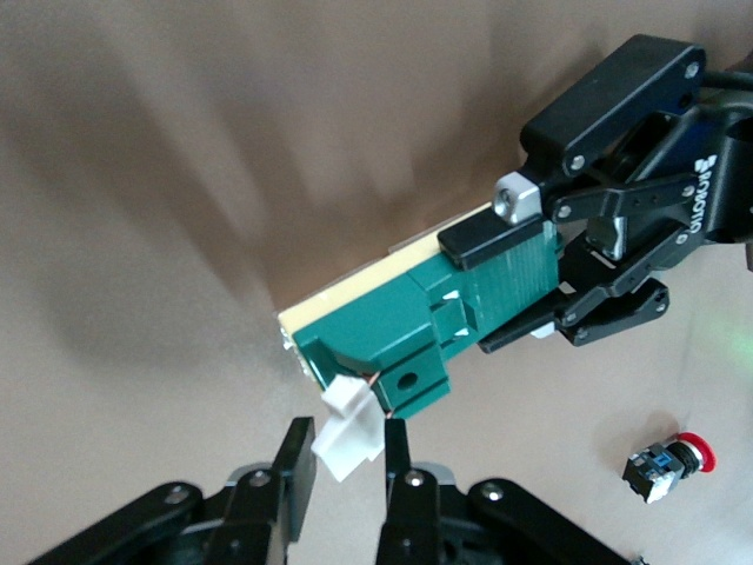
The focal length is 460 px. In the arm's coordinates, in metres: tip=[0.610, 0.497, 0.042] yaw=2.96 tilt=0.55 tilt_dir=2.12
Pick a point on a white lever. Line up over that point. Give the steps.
White lever: pixel (351, 434)
Where the gripper would land: (349, 450)
Error right in the picture ~ -0.001 m
Error up in the picture ~ 0.017 m
Picture right, in the arm's axes = (cos(yaw), sin(yaw)) = (cos(2.96), sin(2.96)) = (-0.984, 0.181)
Picture up, in the arm's axes = (-sin(yaw), cos(yaw)) = (-0.181, -0.984)
Move = error right * picture right + error up * picture up = -0.001 * (-0.984, 0.181) + 0.017 * (-0.181, -0.984) = (-0.002, -0.017) m
New position = tip + move = (0.610, 0.497) + (-0.002, -0.017) = (0.608, 0.480) m
Distance to move = sqrt((-0.002)**2 + (-0.017)**2) = 0.017 m
Lined up to begin with (within 0.02 m)? 0.017 < 0.02, so yes
